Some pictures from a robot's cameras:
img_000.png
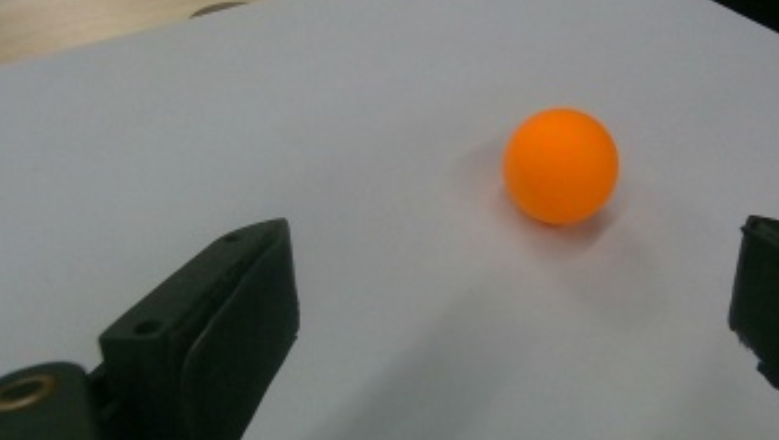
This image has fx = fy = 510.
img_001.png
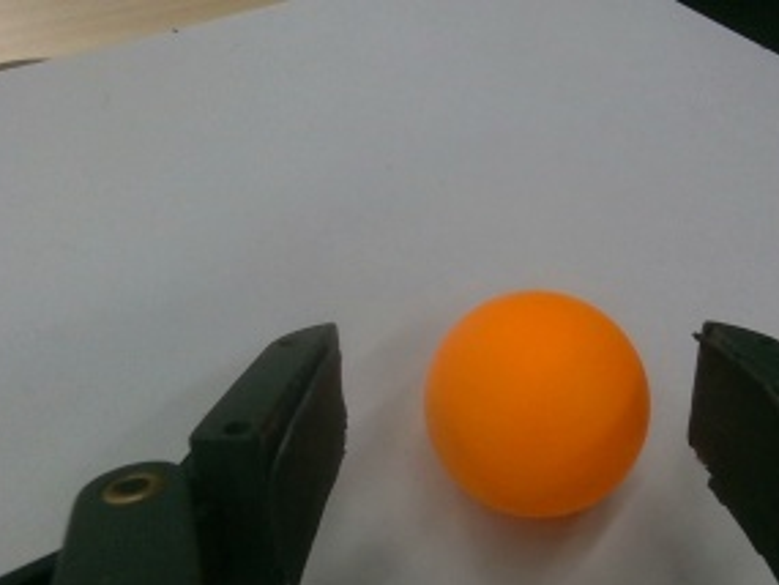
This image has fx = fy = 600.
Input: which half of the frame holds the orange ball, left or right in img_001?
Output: right
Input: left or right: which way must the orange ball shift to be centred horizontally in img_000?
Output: left
